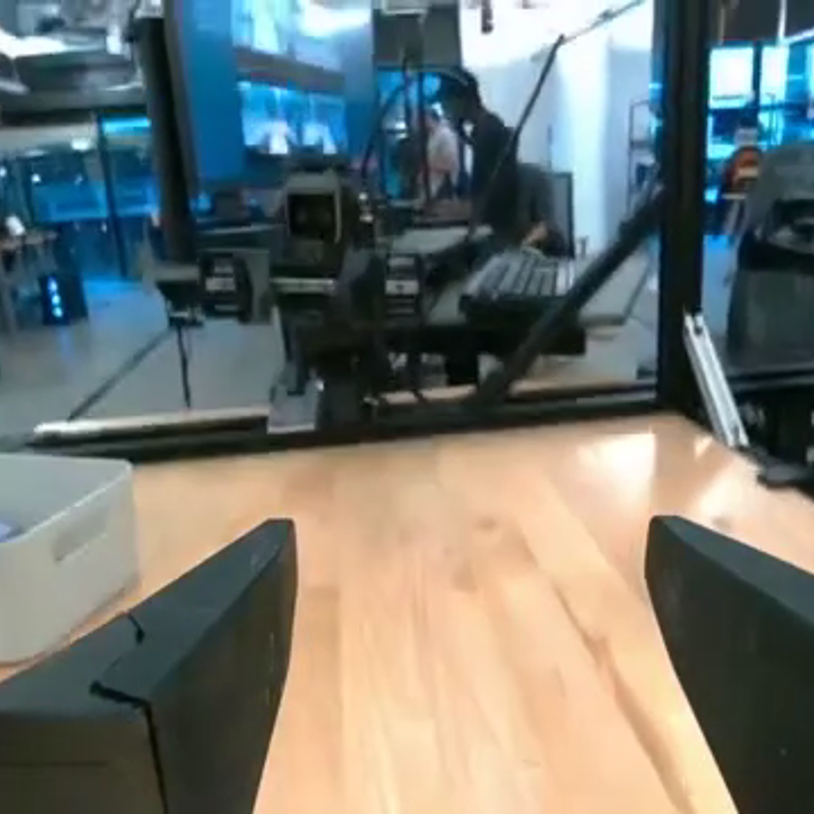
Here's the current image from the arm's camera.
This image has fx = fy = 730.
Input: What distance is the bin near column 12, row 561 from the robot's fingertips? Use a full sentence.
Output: Distance from the claw tips to the bin is estimated at 39.5 centimetres.
